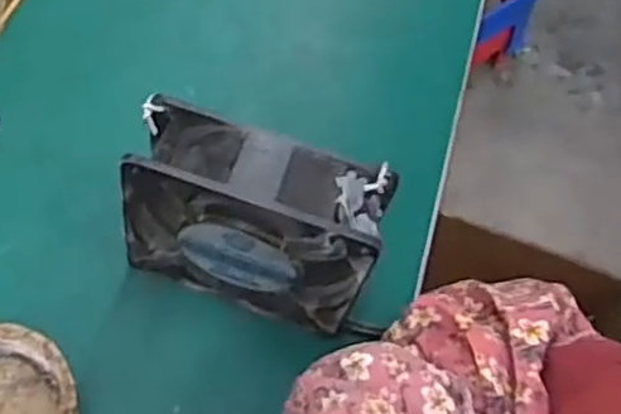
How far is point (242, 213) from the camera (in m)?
0.376
